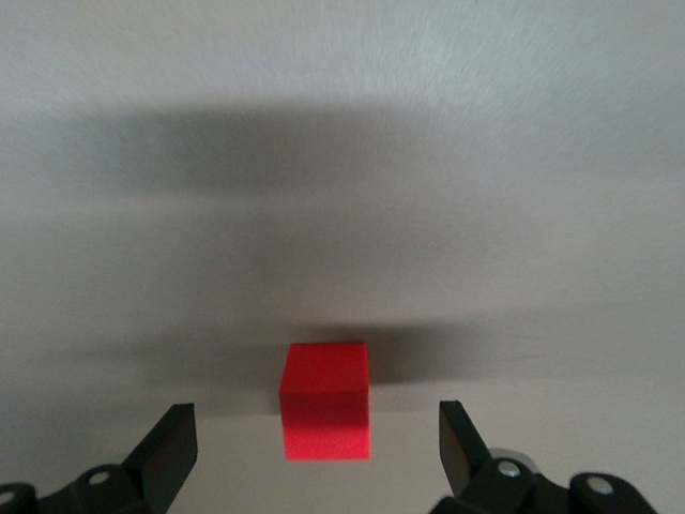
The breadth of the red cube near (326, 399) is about 3.4 cm.
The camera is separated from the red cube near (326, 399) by 15.6 cm.
